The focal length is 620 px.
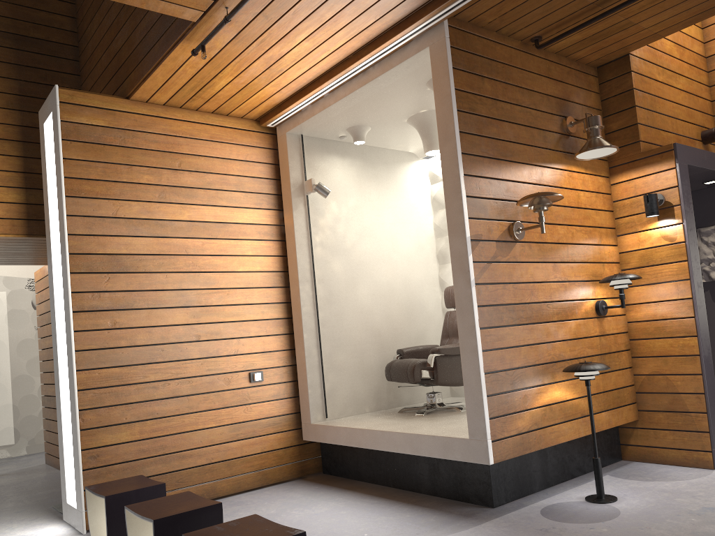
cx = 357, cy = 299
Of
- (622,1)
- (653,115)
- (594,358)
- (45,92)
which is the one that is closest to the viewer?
(622,1)

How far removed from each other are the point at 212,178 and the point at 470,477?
301 centimetres

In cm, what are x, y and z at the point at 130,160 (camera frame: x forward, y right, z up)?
(458, -168, 103)

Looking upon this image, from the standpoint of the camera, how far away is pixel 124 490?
11.6 feet

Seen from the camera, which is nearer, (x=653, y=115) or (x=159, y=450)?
(x=159, y=450)

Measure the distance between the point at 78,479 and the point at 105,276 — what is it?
55.0 inches

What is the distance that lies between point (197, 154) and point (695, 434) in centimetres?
426

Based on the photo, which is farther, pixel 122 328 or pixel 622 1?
pixel 122 328

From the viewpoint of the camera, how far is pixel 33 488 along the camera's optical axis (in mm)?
5859

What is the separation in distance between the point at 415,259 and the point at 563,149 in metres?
1.95

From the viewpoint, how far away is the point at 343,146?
5616 millimetres

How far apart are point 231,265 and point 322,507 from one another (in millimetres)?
2018

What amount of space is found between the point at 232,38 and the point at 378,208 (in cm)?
229

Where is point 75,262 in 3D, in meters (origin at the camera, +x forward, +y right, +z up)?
(4.27, -1.94, 0.25)

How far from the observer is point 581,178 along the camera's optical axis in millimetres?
4558

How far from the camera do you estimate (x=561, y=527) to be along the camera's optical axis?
3.39 meters

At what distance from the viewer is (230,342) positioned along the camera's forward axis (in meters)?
4.92

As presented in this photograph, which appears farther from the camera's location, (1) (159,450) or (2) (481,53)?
(1) (159,450)

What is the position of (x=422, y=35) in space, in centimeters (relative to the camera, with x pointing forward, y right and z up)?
(393, 41, 168)

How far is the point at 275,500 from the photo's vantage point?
4.57 metres

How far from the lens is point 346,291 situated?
5460mm

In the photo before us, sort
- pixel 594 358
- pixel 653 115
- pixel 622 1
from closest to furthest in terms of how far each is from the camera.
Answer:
pixel 622 1
pixel 594 358
pixel 653 115

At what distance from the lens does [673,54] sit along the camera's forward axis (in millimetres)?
5121
